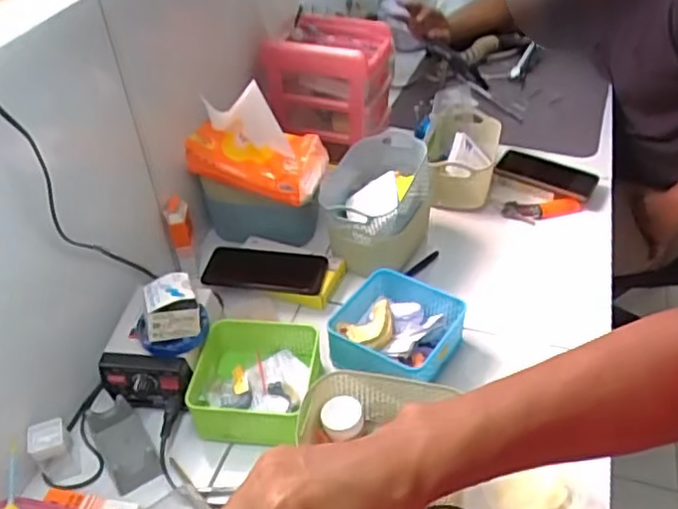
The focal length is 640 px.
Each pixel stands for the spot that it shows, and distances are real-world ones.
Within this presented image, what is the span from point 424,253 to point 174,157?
372 millimetres

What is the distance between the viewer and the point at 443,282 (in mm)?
920

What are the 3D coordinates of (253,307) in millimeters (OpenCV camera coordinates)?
(-111, 69, 830)

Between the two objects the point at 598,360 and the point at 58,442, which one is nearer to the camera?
the point at 598,360

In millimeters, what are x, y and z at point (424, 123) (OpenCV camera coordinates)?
(150, -228, 1130)

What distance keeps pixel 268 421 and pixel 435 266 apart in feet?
1.21

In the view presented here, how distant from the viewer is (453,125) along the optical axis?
3.511 ft

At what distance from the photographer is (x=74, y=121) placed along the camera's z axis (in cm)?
79.6

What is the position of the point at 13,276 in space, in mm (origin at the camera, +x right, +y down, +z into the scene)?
(-365, 25, 720)

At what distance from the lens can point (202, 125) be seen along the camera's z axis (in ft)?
2.78

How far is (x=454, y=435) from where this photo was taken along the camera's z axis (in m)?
0.35

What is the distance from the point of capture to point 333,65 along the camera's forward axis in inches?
38.47

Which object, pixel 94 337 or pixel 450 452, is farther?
pixel 94 337

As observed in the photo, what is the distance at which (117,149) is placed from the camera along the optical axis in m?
0.83

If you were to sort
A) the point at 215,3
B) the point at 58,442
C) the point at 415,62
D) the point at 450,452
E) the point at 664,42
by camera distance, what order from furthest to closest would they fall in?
the point at 415,62 > the point at 664,42 > the point at 215,3 > the point at 58,442 > the point at 450,452

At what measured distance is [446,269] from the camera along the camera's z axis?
0.92m

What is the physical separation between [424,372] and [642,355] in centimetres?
32.3

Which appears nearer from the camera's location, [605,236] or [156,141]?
[156,141]

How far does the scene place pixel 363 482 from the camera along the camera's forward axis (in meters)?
0.33

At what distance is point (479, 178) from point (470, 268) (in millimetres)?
136

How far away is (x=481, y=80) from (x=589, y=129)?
222 mm

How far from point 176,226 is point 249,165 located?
0.416 ft

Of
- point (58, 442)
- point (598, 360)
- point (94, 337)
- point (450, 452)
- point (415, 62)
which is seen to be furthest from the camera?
point (415, 62)
